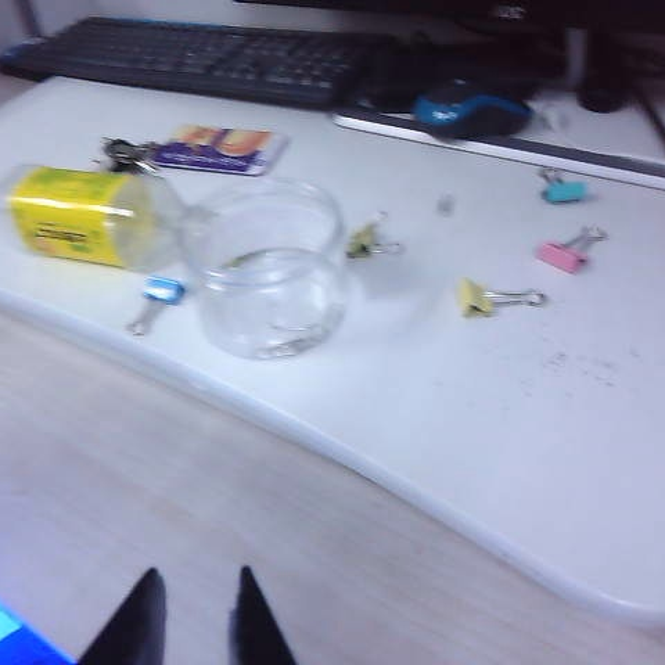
What depth does the camera see the yellow-labelled bottle at? Measure in mm.
437 mm.

How far forward until the jaws are level with the lone blue clip? Measure in mm.
319 mm.

For the lone blue clip, what's the left/right correction for the gripper? Measure in mm.
Left by 67 mm.

